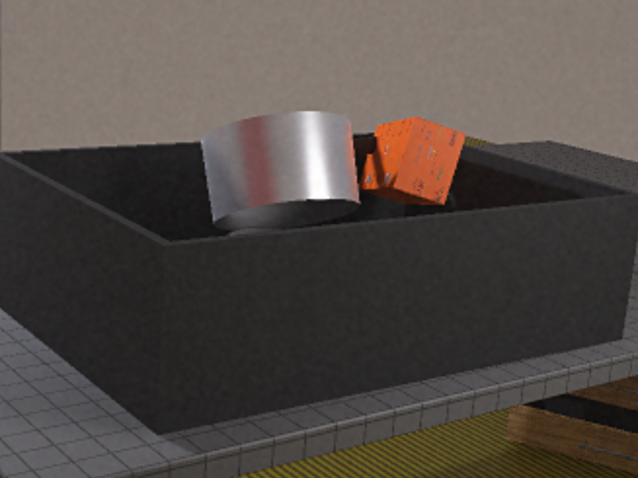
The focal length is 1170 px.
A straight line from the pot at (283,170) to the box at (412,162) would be twenty centimetres long.
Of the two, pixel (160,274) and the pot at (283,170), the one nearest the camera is pixel (160,274).
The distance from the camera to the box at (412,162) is one hundred thirty-seven centimetres.
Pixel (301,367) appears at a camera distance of one hundred eight centimetres.
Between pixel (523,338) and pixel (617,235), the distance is sixteen centimetres.
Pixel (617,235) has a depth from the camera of one hundred thirty centimetres.
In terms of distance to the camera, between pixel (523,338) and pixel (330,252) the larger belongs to pixel (523,338).
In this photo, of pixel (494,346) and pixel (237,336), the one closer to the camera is pixel (237,336).
